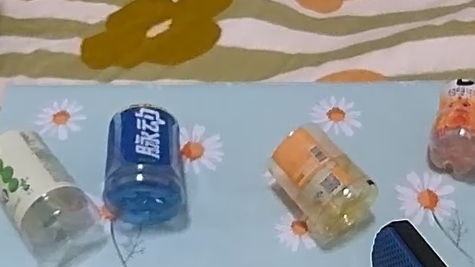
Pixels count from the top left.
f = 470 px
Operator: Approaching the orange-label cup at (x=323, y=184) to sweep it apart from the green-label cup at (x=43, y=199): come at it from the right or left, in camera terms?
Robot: left
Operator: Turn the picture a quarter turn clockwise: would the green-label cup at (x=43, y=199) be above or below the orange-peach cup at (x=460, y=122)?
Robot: above
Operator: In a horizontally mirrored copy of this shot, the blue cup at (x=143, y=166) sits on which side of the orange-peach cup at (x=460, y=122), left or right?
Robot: right
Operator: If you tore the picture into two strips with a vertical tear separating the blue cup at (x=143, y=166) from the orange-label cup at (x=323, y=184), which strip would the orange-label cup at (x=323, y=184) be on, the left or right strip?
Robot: right
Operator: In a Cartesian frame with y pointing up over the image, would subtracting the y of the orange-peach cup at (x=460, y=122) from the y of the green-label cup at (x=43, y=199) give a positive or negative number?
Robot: negative
